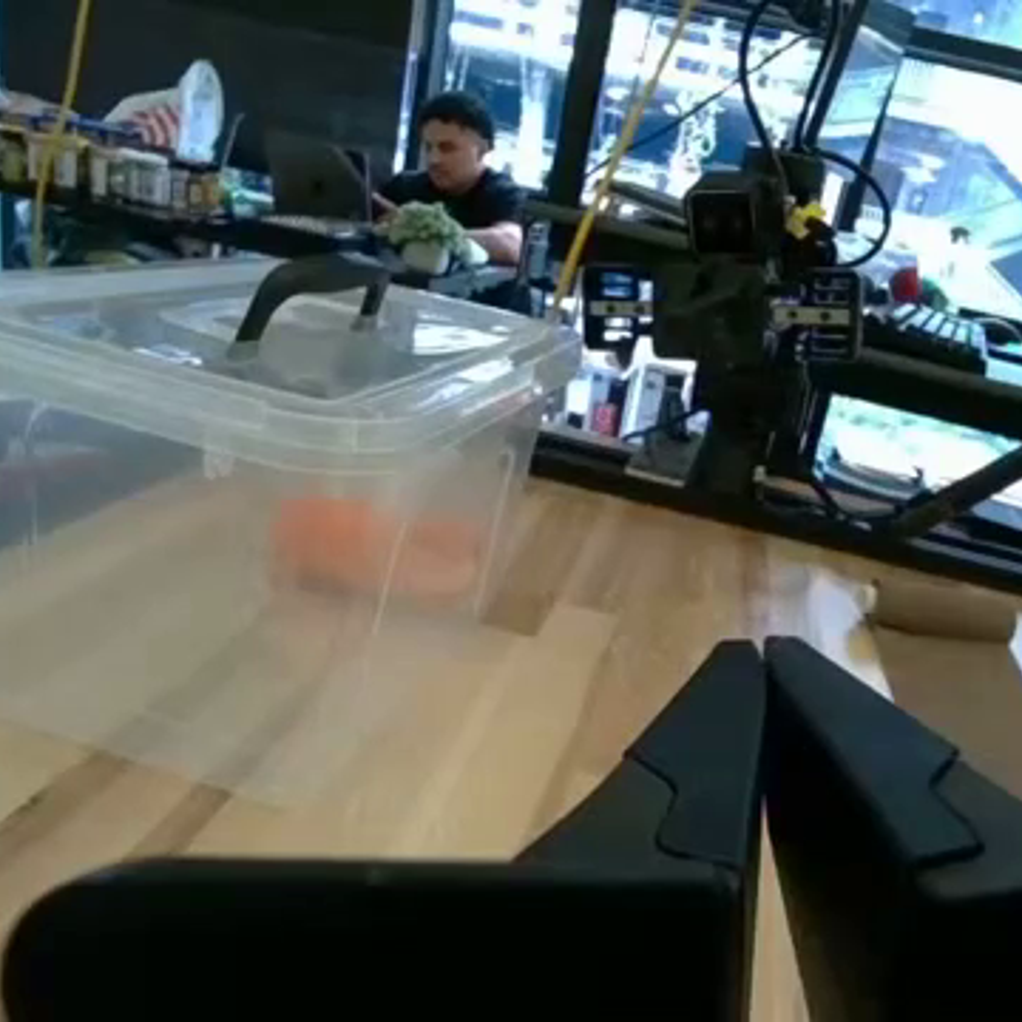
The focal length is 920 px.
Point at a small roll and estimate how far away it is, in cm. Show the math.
Location: (924, 608)
Edges: (871, 600), (1015, 620)
Apparent size = sqrt((1015 - 871)^2 + (620 - 600)^2) = 145 px
Physical size: about 11.2 cm
Depth = focal length * physical size / apparent size = 920 * 11.2 / 145 = 71.1 cm
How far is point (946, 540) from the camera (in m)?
0.857
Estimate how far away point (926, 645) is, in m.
0.663
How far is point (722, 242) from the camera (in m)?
0.583
